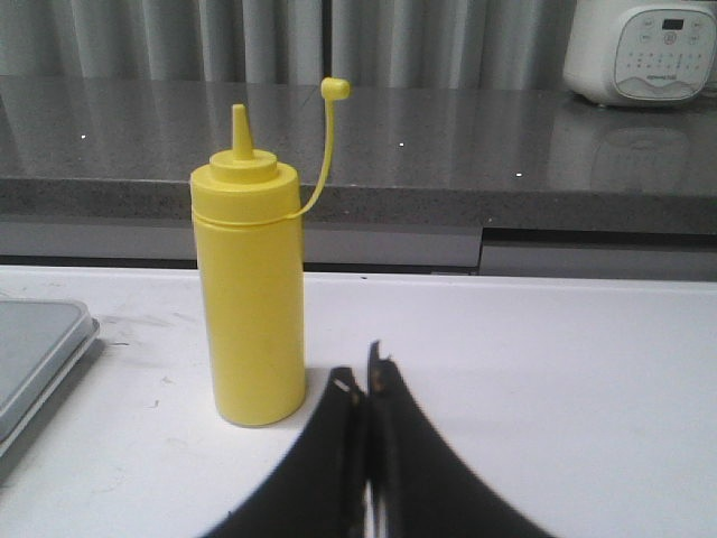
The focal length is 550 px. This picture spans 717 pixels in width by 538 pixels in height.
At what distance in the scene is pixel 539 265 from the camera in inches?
22.19

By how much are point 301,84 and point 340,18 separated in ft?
0.465

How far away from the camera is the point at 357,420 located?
8.9 centimetres

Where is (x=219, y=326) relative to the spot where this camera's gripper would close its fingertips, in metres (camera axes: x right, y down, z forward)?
(-0.085, 0.011, 0.215)

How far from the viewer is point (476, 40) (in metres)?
1.067

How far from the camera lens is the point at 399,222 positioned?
0.534m

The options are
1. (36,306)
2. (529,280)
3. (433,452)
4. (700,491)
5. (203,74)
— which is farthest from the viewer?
(203,74)

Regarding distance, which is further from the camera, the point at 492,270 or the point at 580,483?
the point at 492,270

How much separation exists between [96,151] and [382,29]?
2.150 feet

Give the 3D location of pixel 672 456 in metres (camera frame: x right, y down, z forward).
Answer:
(0.198, 0.125, 0.347)

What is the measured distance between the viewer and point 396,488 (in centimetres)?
7.0

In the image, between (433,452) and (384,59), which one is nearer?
(433,452)

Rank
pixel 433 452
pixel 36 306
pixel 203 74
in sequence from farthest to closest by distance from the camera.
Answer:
pixel 203 74, pixel 36 306, pixel 433 452

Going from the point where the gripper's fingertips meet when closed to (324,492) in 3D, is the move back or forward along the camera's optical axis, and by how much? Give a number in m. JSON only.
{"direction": "back", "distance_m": 0.047}

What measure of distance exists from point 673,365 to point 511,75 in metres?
0.801

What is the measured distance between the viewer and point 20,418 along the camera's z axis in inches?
13.08

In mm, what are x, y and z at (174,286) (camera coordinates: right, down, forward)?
(-174, 29, 533)

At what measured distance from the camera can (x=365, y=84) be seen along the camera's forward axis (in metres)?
1.118

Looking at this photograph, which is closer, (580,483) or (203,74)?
(580,483)

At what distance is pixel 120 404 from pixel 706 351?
45.3 cm

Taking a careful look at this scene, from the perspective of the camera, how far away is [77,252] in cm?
56.9

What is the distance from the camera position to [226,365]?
343 mm

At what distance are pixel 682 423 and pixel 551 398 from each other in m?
0.084

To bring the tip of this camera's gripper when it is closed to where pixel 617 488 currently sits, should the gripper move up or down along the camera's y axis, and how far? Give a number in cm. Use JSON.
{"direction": "down", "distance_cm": 10.4}

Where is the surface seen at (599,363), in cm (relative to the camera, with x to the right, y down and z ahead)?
(19.1, 8.4, 43.5)

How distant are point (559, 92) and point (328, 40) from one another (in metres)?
0.450

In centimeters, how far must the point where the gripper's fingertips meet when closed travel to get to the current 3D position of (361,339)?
34.4
